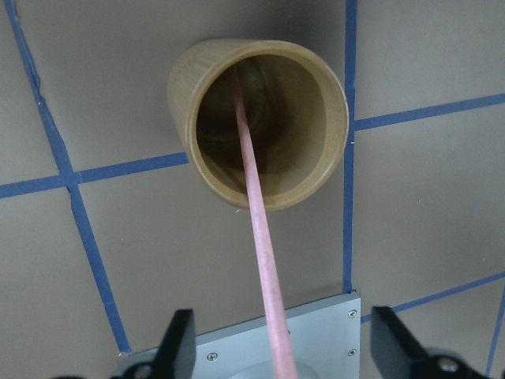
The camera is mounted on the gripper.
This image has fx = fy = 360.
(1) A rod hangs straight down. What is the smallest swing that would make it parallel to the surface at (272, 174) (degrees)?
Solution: 1 deg
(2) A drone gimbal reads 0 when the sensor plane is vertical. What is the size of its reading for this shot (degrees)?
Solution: 62 deg
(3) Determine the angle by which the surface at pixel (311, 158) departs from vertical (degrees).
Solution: 4 deg
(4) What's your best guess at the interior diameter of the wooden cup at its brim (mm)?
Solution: 74 millimeters
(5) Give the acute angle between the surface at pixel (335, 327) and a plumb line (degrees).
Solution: 89 deg
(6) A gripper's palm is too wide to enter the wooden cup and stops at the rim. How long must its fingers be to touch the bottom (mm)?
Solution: 117 millimeters
